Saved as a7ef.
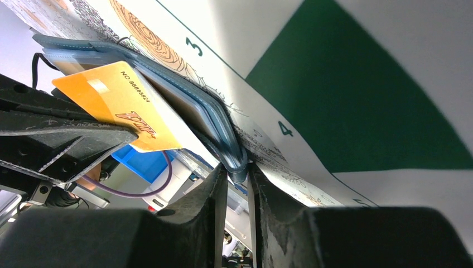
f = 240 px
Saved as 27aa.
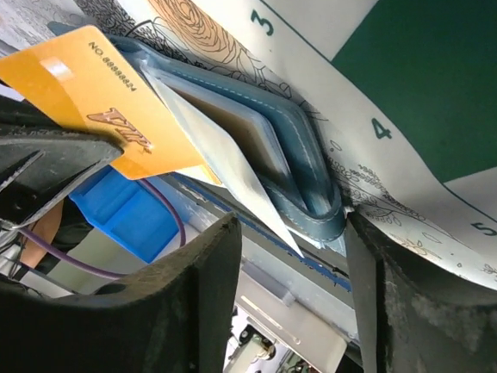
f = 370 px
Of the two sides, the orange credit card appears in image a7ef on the left.
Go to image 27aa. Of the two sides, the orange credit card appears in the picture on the left.
